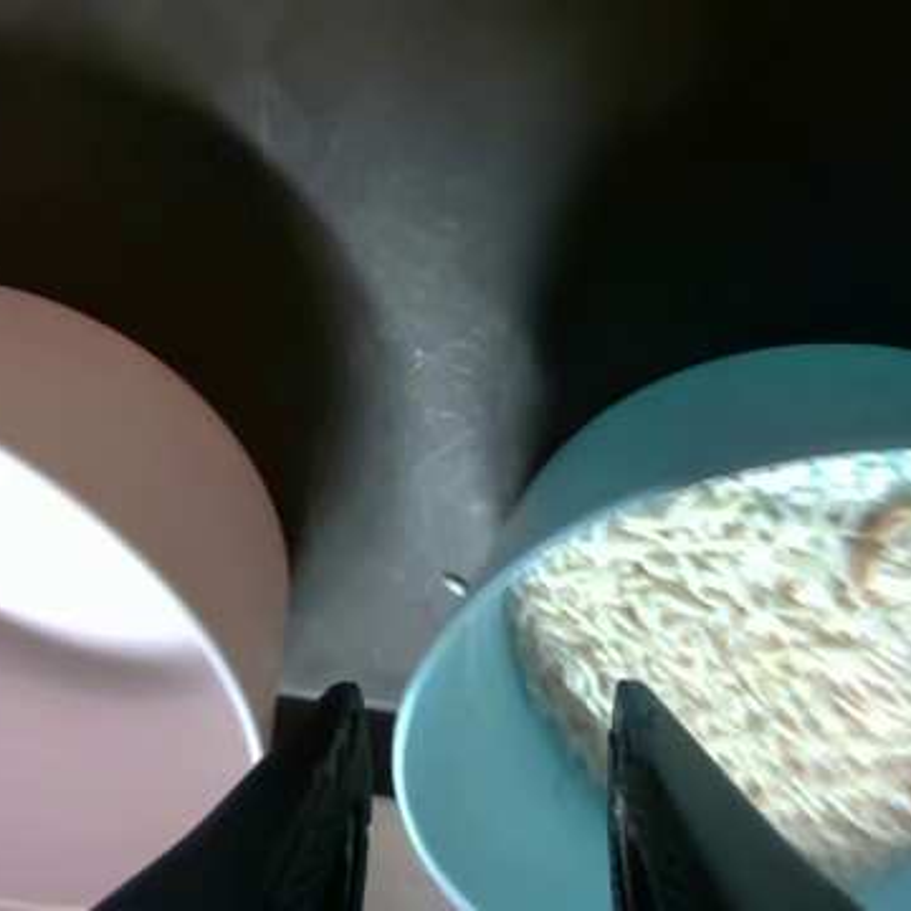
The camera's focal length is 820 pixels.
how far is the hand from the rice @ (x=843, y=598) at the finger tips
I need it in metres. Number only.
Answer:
0.080
